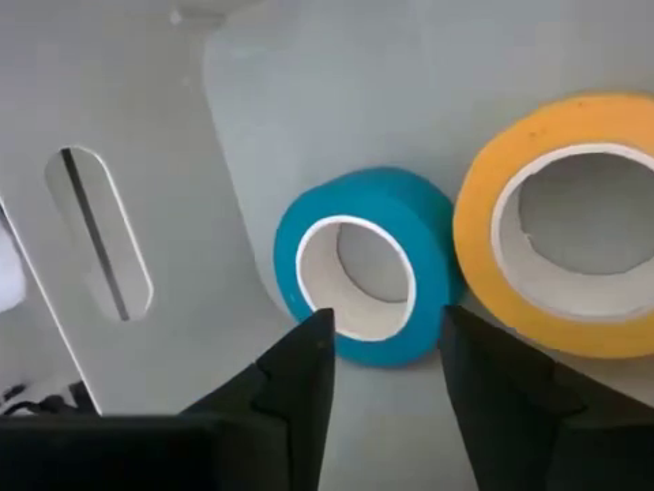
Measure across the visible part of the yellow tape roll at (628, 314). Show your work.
Actual size ≈ 6.2 cm
Edges: (611, 94), (611, 358)
Apparent size = 358 − 94 = 264 px
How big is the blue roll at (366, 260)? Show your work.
Actual size ≈ 6.3 cm
Edges: (354, 172), (382, 365)
Apparent size = √((382 − 354)² + (365 − 172)²) = 195 px
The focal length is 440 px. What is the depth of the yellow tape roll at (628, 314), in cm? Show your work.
Depth = focal length × actual size / apparent size = 440 × 6.2 / 264 = 10.3 cm
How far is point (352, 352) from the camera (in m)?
0.15
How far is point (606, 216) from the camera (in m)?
0.12
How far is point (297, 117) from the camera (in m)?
0.16
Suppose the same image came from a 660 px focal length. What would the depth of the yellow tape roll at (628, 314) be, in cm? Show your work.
Depth = focal length × actual size / apparent size = 660 × 6.2 / 264 = 15.5 cm
